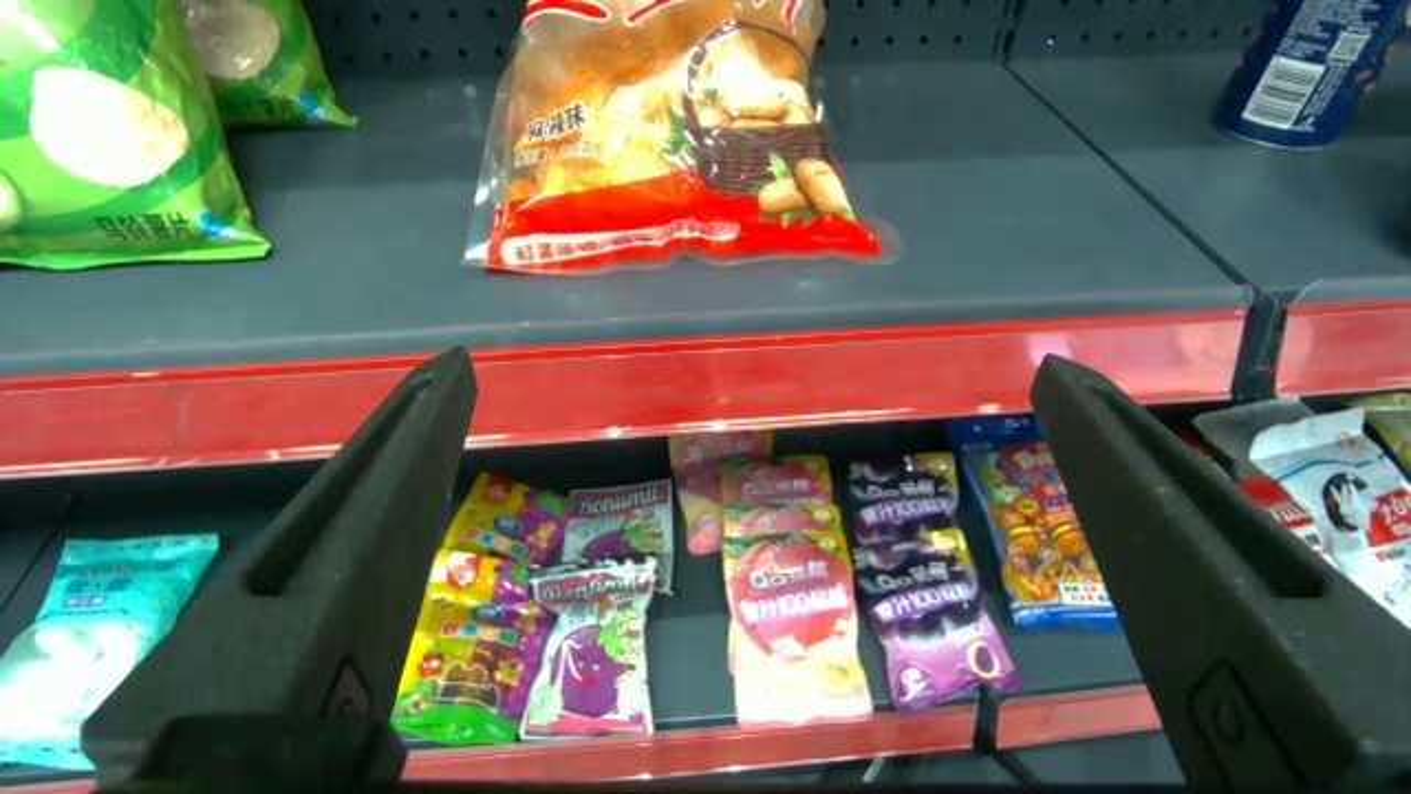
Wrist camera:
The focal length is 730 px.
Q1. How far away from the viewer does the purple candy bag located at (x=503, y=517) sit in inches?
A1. 28.3

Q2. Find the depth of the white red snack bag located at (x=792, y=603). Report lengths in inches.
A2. 25.2

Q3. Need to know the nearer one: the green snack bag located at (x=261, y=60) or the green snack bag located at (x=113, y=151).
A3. green snack bag located at (x=113, y=151)

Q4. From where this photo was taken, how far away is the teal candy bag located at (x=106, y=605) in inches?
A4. 28.1

